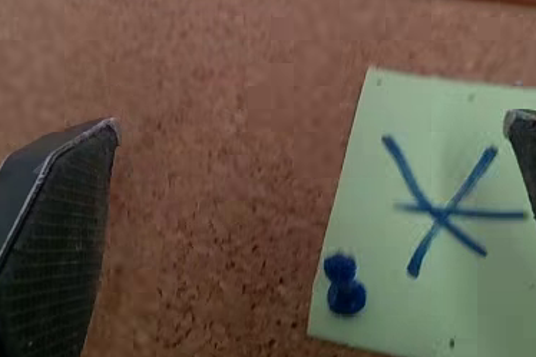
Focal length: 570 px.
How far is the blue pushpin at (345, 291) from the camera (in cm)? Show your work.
Real size: about 1.3 cm
Opposite edges: (342, 252), (348, 316)
Size in the image = sqrt((348 - 342)^2 + (316 - 252)^2) = 64 px
Distance = focal length * real size / size in the image = 570 * 1.3 / 64 = 11.6 cm
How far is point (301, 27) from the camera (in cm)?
17.5
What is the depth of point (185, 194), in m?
0.14
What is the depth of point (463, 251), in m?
0.12
